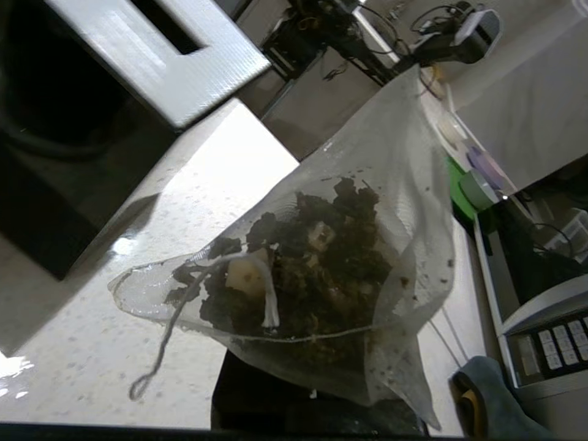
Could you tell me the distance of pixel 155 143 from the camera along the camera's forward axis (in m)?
0.164

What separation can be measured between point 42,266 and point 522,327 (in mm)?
653

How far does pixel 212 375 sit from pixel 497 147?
149.9 cm

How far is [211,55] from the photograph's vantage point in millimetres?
200

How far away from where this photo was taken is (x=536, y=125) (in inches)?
55.97

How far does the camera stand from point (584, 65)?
1.313 metres

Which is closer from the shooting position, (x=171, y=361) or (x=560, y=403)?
(x=171, y=361)

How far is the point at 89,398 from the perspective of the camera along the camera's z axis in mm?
208

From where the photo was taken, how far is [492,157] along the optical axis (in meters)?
1.508

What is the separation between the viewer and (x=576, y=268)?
64.2 centimetres

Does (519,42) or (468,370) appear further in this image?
(519,42)

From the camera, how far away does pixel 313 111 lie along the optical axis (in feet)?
5.325

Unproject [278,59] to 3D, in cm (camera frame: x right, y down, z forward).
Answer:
(-5.0, -50.5, 124.7)

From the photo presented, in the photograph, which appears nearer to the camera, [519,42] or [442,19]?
[442,19]

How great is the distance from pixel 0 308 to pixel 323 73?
146.8 centimetres

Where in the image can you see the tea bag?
[325,287]

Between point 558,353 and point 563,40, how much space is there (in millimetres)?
1149

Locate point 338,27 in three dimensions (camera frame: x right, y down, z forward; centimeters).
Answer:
(12.9, -56.5, 117.3)
